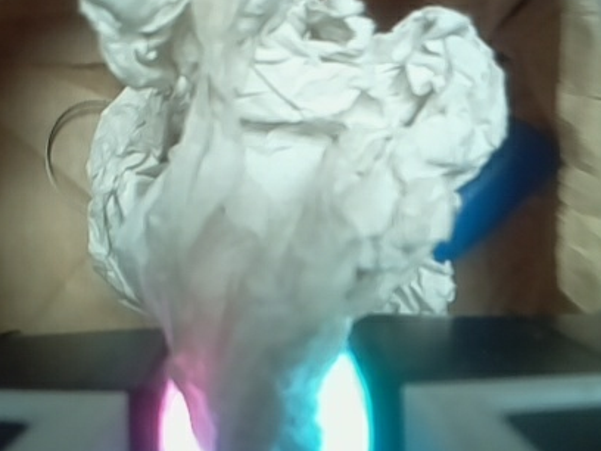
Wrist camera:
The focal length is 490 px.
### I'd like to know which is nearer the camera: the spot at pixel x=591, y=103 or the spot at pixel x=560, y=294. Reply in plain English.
Looking at the spot at pixel x=591, y=103 and the spot at pixel x=560, y=294, what sits nearer the lens is the spot at pixel x=591, y=103.

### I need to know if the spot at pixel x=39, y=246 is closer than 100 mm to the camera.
nope

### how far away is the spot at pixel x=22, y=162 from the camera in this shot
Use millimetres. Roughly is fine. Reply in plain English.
The photo places the spot at pixel x=22, y=162 at a depth of 198 mm.

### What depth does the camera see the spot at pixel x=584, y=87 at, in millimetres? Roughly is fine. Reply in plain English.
Along the camera's viewing axis, the spot at pixel x=584, y=87 is 129 mm out.

